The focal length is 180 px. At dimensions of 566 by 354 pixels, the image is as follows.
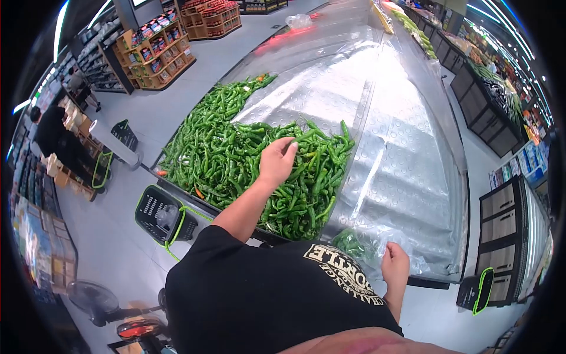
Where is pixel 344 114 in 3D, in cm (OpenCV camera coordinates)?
(19.7, -19.9, 55.7)

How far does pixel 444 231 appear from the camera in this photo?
495mm

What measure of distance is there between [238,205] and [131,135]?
233.4cm

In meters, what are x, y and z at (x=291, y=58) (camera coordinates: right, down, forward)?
(0.029, -0.551, 0.732)

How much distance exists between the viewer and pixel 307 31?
878mm

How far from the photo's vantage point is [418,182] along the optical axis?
0.52 m

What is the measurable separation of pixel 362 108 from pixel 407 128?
0.600ft

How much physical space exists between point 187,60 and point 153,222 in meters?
2.73

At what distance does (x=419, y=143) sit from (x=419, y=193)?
17.7cm

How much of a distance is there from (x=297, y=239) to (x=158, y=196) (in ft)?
4.74

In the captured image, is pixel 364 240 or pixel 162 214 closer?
pixel 364 240

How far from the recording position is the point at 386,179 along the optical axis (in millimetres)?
546

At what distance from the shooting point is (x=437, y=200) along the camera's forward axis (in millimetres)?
503

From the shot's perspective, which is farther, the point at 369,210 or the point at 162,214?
the point at 162,214

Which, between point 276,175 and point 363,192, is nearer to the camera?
point 276,175

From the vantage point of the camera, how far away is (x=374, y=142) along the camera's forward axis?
54.3 centimetres

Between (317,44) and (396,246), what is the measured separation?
34.05 inches

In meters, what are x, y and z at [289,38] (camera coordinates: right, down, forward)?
(0.030, -0.873, 0.923)

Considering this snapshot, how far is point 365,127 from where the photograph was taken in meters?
0.55

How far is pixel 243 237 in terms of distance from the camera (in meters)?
0.41

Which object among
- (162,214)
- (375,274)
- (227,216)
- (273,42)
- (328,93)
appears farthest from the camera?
(162,214)

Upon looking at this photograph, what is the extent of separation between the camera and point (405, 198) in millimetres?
533

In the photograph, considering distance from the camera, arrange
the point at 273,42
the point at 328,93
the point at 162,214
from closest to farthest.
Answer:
the point at 328,93 → the point at 273,42 → the point at 162,214
